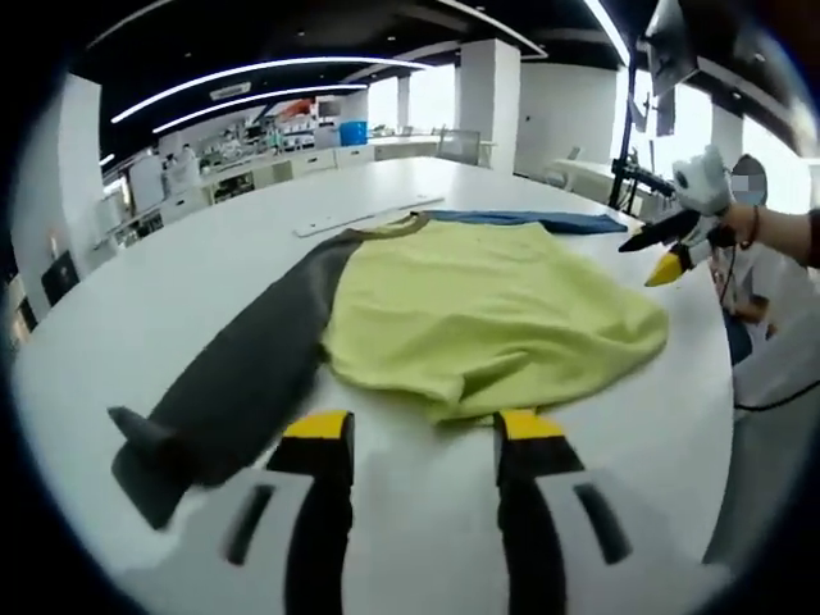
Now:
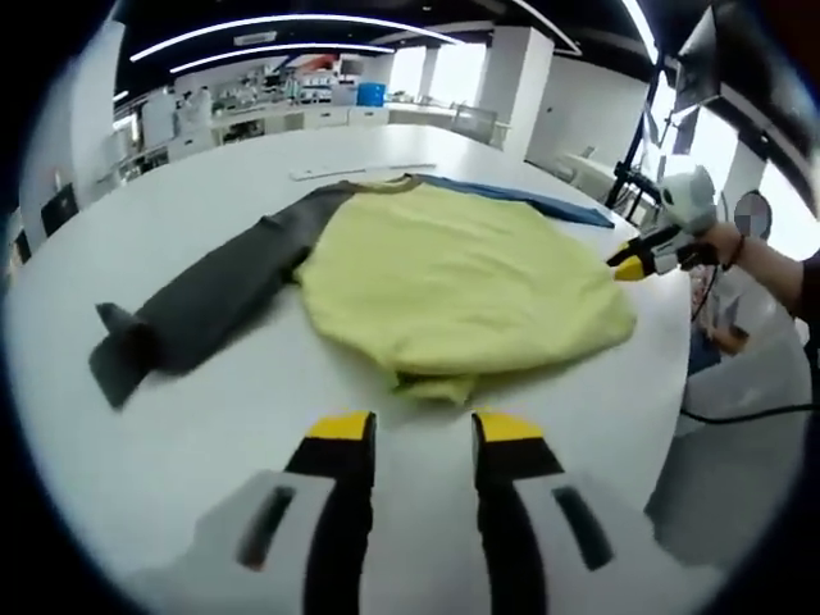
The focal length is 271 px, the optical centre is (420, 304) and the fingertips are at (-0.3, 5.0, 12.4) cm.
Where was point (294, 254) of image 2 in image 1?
[314, 319]
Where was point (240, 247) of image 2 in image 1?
[254, 321]
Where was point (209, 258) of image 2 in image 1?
[222, 338]
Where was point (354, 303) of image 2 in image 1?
[390, 361]
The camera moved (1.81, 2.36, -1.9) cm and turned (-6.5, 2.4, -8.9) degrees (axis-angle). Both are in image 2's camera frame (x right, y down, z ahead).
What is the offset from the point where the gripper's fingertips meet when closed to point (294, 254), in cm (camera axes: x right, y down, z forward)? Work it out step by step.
In image 1: (314, 319)
Lens distortion: too large to triangulate
Estimated depth ≈ 22.7 cm
Right of the camera ≈ -11.6 cm
Down from the camera ≈ -4.6 cm
From the fingertips = (right, down, depth) - fingertips = (-11.6, -4.6, 22.7) - (-0.3, 5.0, 12.4) = (-11.3, -9.6, 10.3) cm
Between the fingers? no
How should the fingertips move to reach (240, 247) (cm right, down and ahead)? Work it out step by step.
In image 1: (254, 321)
Lens distortion: too large to triangulate
Estimated depth ≈ 22.4 cm
Right of the camera ≈ -18.1 cm
Down from the camera ≈ -5.7 cm
From the fingertips = (right, down, depth) - fingertips = (-18.1, -5.7, 22.4) - (-0.3, 5.0, 12.4) = (-17.8, -10.7, 10.0) cm
Between the fingers? no
